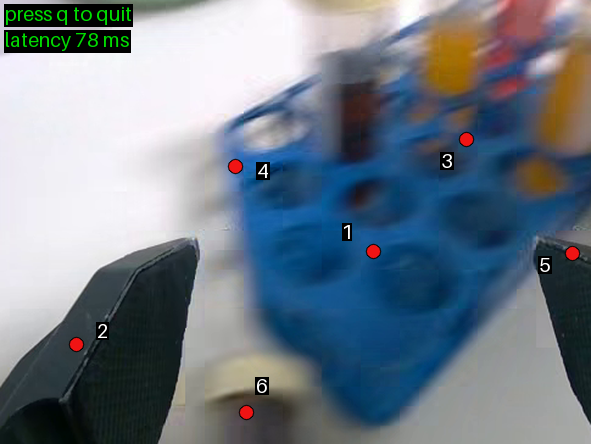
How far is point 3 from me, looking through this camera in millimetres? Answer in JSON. {"answer_mm": 205}
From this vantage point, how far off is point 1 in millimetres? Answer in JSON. {"answer_mm": 166}
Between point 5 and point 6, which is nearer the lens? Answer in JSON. {"answer": "point 5"}
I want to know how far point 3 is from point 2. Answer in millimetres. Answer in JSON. {"answer_mm": 182}
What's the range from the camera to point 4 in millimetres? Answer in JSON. {"answer_mm": 201}
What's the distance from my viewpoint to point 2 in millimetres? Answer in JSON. {"answer_mm": 64}
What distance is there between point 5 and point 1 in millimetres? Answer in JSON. {"answer_mm": 85}
